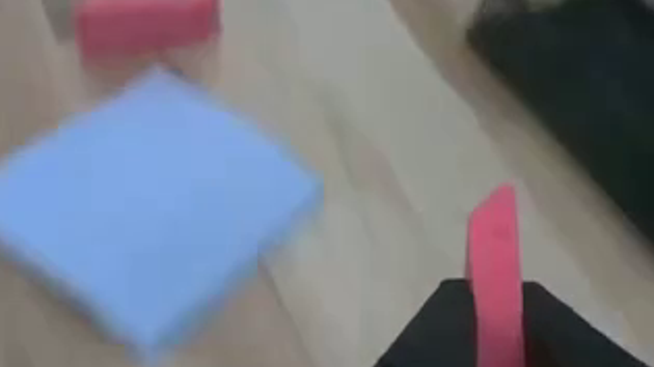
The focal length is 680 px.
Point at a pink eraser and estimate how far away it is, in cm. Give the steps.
Location: (135, 21)
Endpoints: (75, 26), (218, 17)
Span in the image = √((218 - 75)² + (26 - 17)²) = 143 px
Actual span ≈ 4.7 cm
Distance = focal length × actual span / span in the image = 680 × 4.7 / 143 = 22.3 cm
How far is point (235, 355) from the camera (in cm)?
18.5
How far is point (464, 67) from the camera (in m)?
0.280
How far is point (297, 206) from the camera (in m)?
0.216
